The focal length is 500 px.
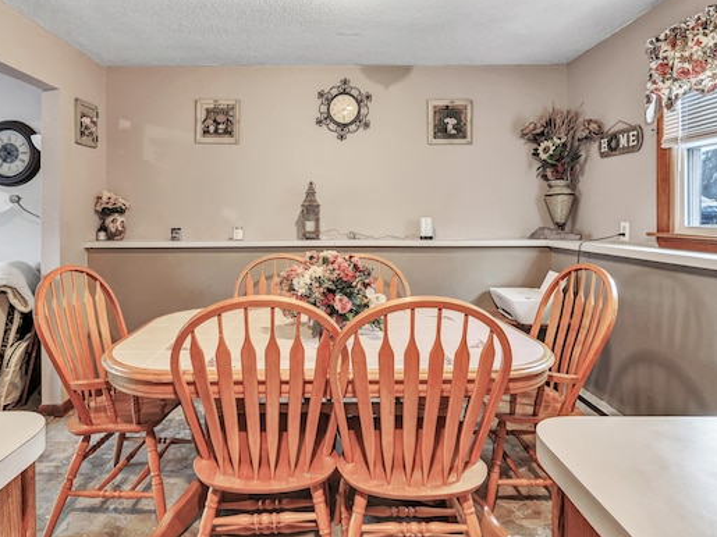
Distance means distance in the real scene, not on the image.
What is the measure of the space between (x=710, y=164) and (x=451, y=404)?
2080 mm

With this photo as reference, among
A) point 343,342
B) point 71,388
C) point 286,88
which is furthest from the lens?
point 286,88

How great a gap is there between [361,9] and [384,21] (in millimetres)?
219

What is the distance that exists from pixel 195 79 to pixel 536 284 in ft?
9.65

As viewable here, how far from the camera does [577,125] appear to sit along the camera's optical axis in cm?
368

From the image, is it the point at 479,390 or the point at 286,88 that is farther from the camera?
the point at 286,88

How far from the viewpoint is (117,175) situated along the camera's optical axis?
3691 mm

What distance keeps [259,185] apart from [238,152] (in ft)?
0.96

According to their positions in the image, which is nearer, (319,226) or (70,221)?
(70,221)

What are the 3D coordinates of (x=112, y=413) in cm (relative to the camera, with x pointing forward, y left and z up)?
(180, 92, -54)

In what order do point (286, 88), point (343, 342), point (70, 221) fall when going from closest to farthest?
point (343, 342), point (70, 221), point (286, 88)

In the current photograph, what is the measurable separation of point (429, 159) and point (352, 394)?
263 centimetres

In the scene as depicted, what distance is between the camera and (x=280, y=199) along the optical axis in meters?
3.78

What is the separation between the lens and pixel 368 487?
4.74 feet

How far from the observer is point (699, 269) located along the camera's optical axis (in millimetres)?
2325

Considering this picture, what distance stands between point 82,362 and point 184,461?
748 millimetres

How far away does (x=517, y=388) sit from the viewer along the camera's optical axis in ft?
5.32

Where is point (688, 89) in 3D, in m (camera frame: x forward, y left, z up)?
(2.51, -1.55, 0.84)

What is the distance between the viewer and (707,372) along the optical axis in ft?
7.48

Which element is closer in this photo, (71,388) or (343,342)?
(343,342)

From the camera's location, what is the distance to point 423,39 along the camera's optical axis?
10.6 feet

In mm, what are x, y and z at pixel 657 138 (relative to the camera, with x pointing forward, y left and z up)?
(2871, -1624, 708)

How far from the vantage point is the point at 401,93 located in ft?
12.4
